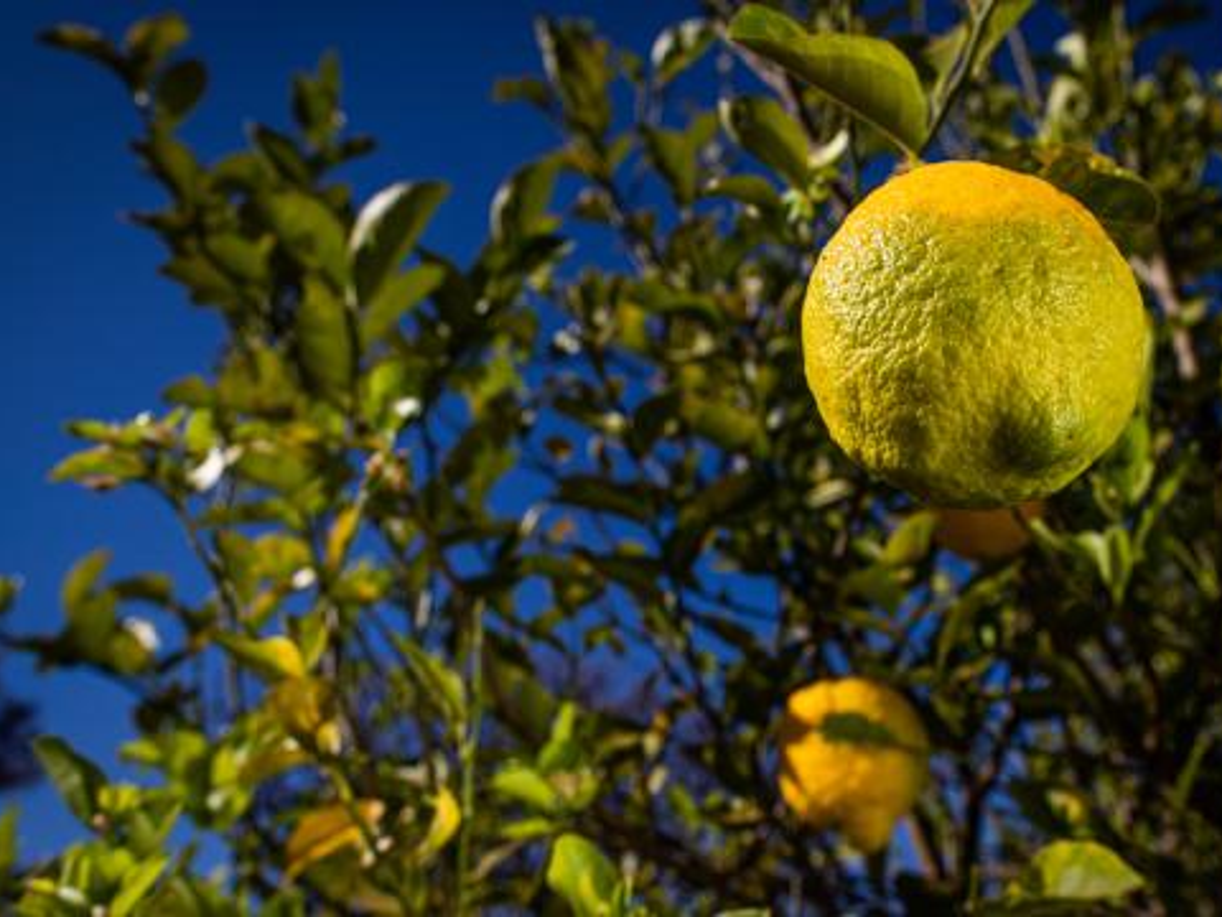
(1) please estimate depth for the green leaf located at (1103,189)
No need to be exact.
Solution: Roughly 12 inches.
